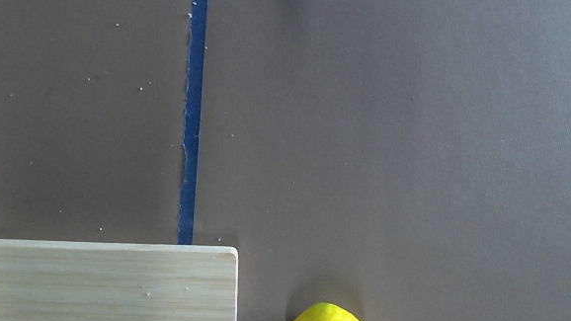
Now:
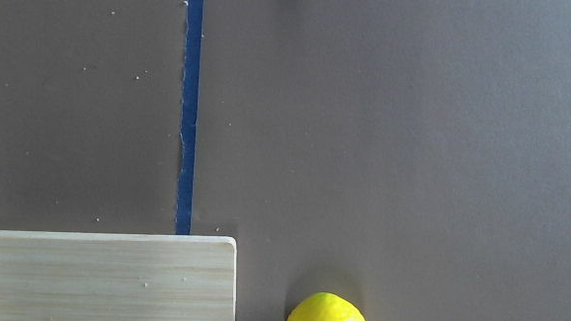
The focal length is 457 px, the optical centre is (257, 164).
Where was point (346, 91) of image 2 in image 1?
[347, 103]
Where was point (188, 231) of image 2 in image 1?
[190, 241]
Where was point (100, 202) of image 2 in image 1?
[103, 212]
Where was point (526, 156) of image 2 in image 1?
[525, 168]
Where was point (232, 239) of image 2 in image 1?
[234, 249]
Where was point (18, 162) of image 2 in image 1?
[22, 171]
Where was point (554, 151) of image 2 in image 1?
[553, 164]
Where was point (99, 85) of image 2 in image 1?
[103, 96]
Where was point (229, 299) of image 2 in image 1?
[231, 309]
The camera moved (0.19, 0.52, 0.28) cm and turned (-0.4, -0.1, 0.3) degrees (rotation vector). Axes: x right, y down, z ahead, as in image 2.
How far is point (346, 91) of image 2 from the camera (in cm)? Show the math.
Same point in image 1: (347, 103)
Lens distortion: small
With the camera's turn undone = (347, 103) rotated by (0.4, 0.1, -0.3) degrees = (348, 99)
Shift in y = 99 - 91 = 8 px, too small to triangulate
Depth ≈ 29.6 cm
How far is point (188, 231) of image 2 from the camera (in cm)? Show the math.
Same point in image 1: (190, 241)
Lens distortion: small
With the camera's turn undone = (190, 241) rotated by (0.4, 0.1, -0.3) degrees = (191, 238)
Shift in y = 238 - 231 = 7 px, too small to triangulate
Depth ≈ 30.0 cm
